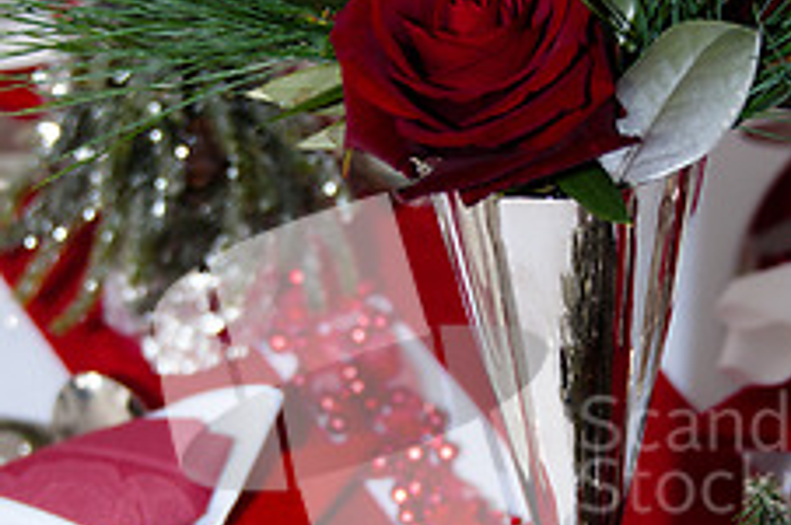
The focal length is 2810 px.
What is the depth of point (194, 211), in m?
1.083
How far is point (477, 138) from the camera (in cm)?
65.9
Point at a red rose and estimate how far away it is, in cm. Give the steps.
Position in the image: (474, 68)
Edge pixels: (337, 19), (614, 117)
Span in pixels = √((614 - 337)² + (117 - 19)²) = 294 px
Real span ≈ 6.9 cm
Distance = focal length × real span / span in pixels = 2810 × 6.9 / 294 = 65.9 cm
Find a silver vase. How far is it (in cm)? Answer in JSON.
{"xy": [565, 446], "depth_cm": 78.5}
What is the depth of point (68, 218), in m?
1.105
